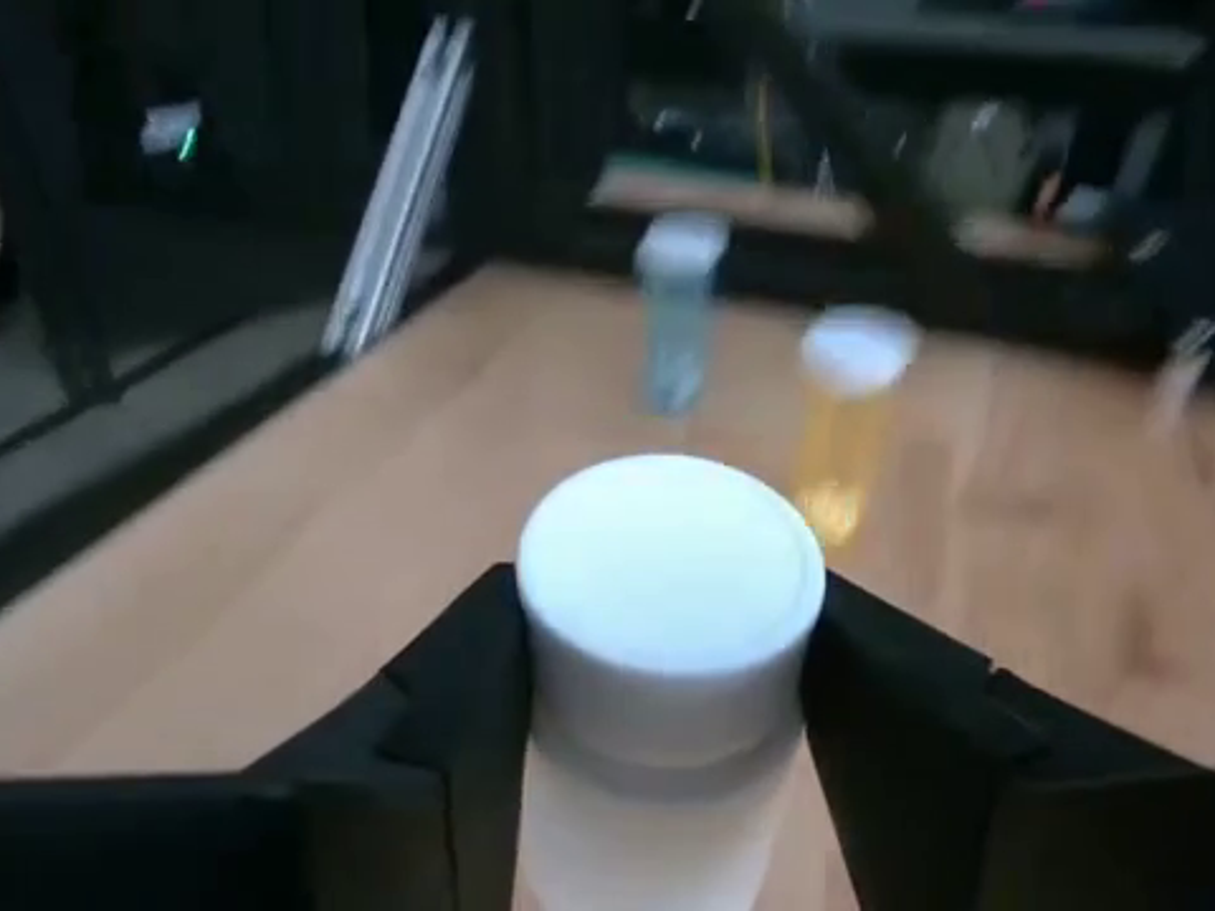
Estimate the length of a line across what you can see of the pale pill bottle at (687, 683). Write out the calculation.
True size ≈ 2.8 cm
Endpoints: (535, 683), (798, 683)
Apparent size = 798 - 535 = 263 px
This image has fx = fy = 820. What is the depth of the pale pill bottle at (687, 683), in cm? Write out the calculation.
Depth = focal length * true size / apparent size = 820 * 2.8 / 263 = 8.7 cm
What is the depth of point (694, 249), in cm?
27.8
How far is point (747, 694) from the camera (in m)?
0.08
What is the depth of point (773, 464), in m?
0.27
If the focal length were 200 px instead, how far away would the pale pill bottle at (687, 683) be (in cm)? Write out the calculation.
Depth = focal length * true size / apparent size = 200 * 2.8 / 263 = 2.1 cm
